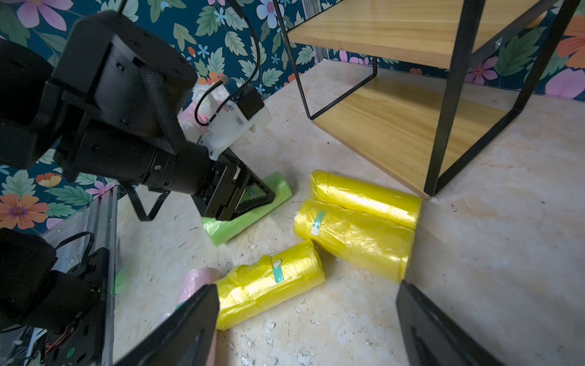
1. To bring the pink roll near x=198, y=277 to the teal-and-white sticker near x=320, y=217, is the motion to the right or to the left in the image?
right
2. With fingertips that can travel 3 inches in a straight line, would the gripper fail to reach the yellow roll near x=257, y=286? Yes or no?
yes
3. Which way, up or down in the image, would the teal-and-white sticker have to slide to end up at the yellow roll near x=257, y=286?
down
4. Assuming the pink roll near x=198, y=277 stays put, should the teal-and-white sticker be carried down or up in the picture to reach it?
down
